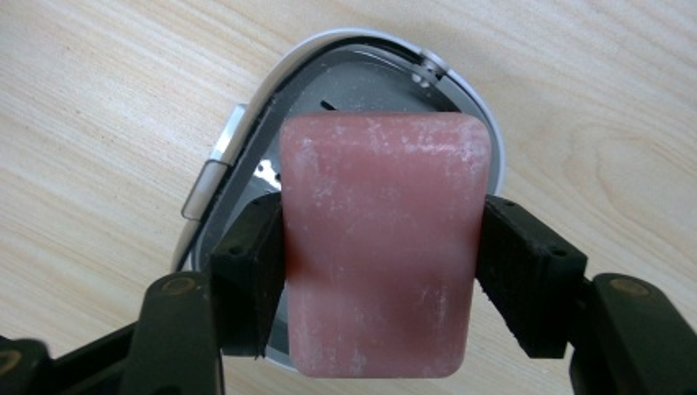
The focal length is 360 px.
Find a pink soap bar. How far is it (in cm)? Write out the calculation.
Pixel: (378, 247)
Endpoints: (286, 245), (477, 245)
Span in pixels = 477 - 286 = 191 px
Real span ≈ 4.5 cm
Depth = focal length × real span / span in pixels = 360 × 4.5 / 191 = 8.5 cm
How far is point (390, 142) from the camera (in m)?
0.08
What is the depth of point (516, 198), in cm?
16.6
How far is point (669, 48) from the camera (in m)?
0.14
